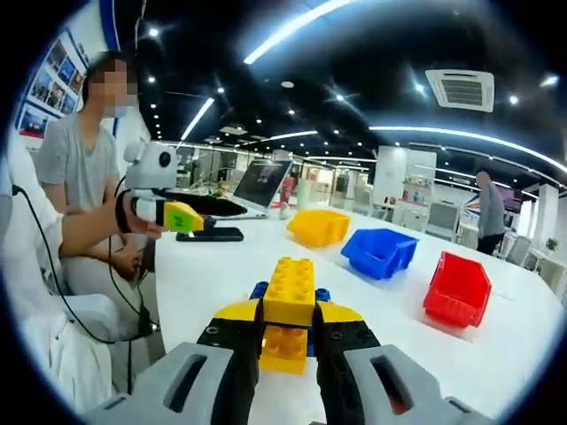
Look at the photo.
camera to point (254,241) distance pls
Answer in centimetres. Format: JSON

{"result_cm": 46.9}

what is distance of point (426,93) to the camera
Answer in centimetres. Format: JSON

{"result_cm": 181.3}

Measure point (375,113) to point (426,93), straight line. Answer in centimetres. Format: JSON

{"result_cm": 137.8}

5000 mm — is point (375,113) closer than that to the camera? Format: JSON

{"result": true}

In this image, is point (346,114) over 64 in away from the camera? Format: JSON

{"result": true}

